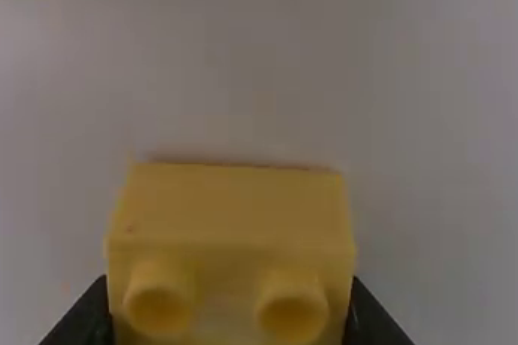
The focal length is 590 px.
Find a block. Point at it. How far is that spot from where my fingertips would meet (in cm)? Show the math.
Where the fingertips would meet: pixel (220, 308), depth ≈ 9.5 cm
Block: pixel (232, 259), depth ≈ 7.8 cm
Forward = object depth - fingertip depth = 7.8 - 9.5 = -1.7 cm
Right of the fingertips ≈ 0.1 cm
Down from the fingertips ≈ -1.3 cm
Distance = √(forward² + right² + down²) = √((-1.7)² + 0.1² + (-1.3)²) = 2.1 cm
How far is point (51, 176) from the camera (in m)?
0.10
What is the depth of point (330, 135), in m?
0.09
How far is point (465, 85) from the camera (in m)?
0.08
